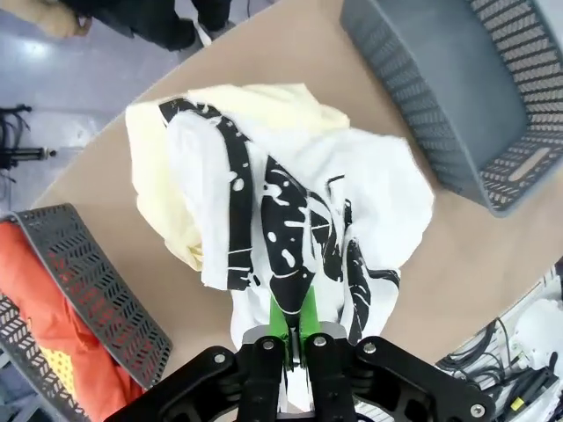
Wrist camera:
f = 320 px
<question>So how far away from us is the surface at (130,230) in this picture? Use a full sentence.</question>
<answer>The distance from the camera to the surface at (130,230) is 41.0 cm.</answer>
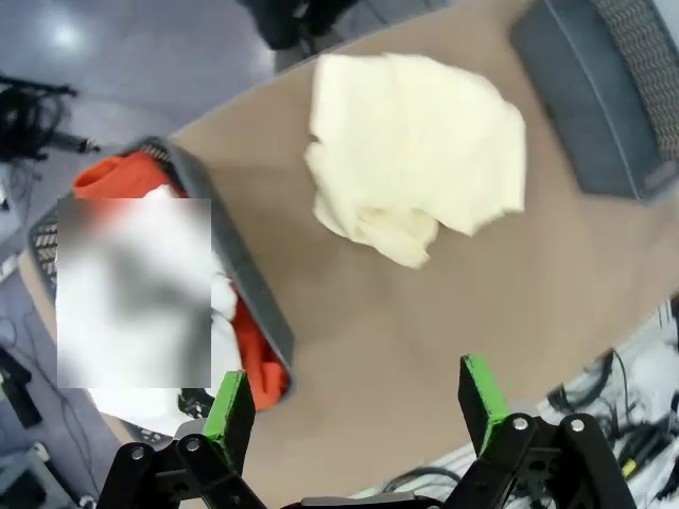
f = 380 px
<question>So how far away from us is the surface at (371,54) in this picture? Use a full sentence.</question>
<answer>The distance from the camera to the surface at (371,54) is 44.1 cm.</answer>
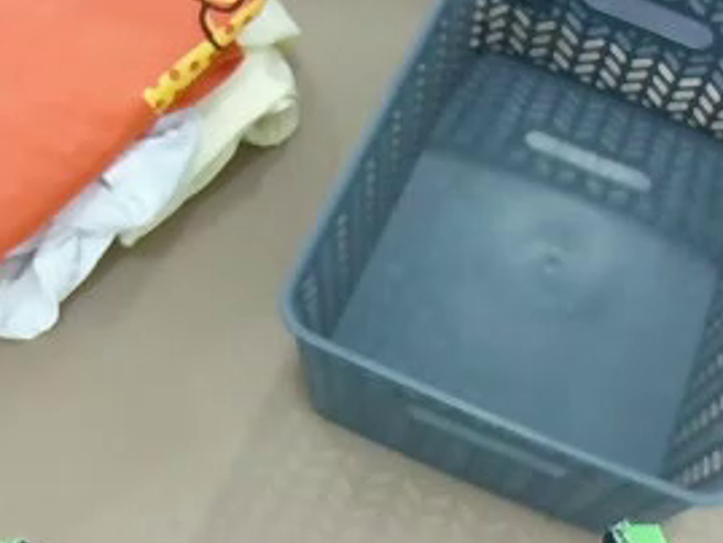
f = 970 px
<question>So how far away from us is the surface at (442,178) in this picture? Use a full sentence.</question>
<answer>The distance from the camera to the surface at (442,178) is 60.0 cm.</answer>
